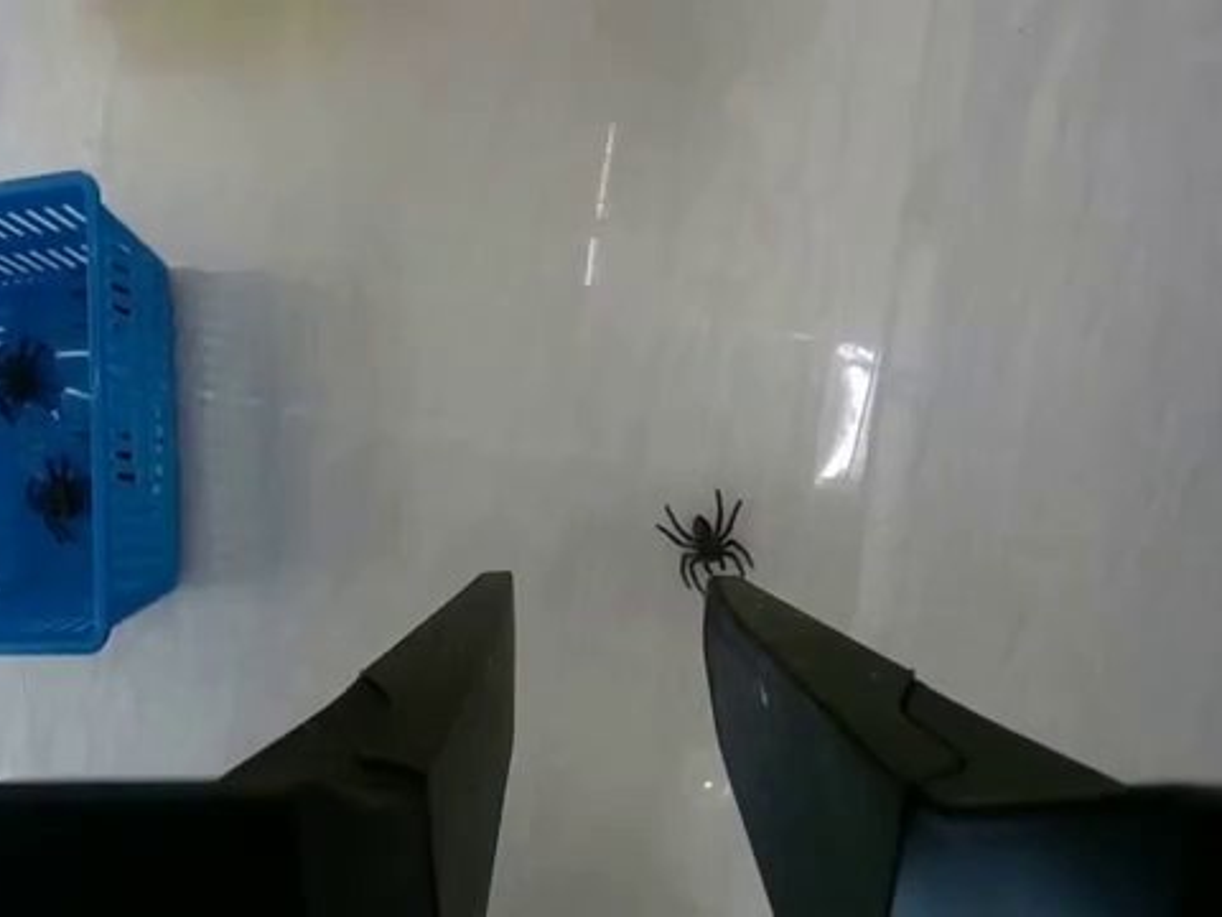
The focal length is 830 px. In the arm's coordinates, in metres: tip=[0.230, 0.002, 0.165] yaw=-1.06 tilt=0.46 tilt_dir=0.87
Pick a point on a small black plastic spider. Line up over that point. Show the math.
Small black plastic spider: pixel (709, 543)
Where the gripper would land: (659, 565)
Offset right in the image ≈ 0.017 m
Offset up in the image ≈ 0.008 m
Image right, in the arm's axes = (cos(yaw), sin(yaw)) = (cos(-1.06), sin(-1.06)) = (0.489, -0.872)
Image up, in the arm's axes = (-sin(yaw), cos(yaw)) = (0.872, 0.489)
Move = offset right * image right + offset up * image up = 0.017 * (0.489, -0.872) + 0.008 * (0.872, 0.489) = (0.015, -0.011) m
Goal = tip + move = (0.230, 0.002) + (0.015, -0.011) = (0.245, -0.009) m
Length of the move = sqrt(0.015^2 + (-0.011)^2) = 0.019 m
Lined up before the move (within 0.02 m)? 0.019 < 0.02, so yes
